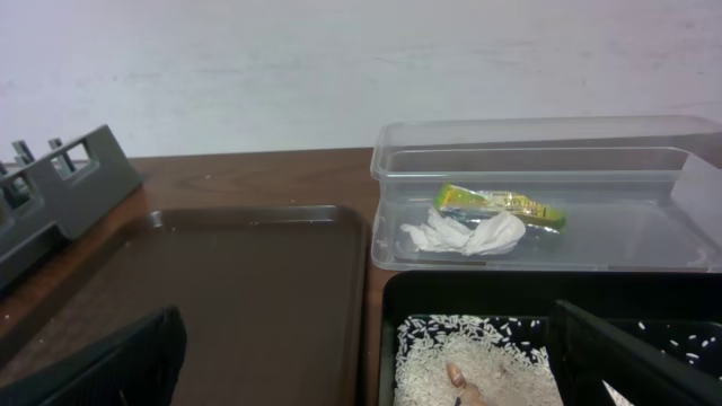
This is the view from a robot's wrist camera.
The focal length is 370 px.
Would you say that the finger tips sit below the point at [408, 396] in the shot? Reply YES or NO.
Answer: NO
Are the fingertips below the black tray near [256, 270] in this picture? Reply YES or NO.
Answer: YES
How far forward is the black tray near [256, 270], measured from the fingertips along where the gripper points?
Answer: about 23.6cm
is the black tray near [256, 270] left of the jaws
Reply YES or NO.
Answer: YES
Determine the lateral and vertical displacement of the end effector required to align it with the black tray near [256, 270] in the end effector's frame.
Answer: left 10.4cm, down 14.6cm
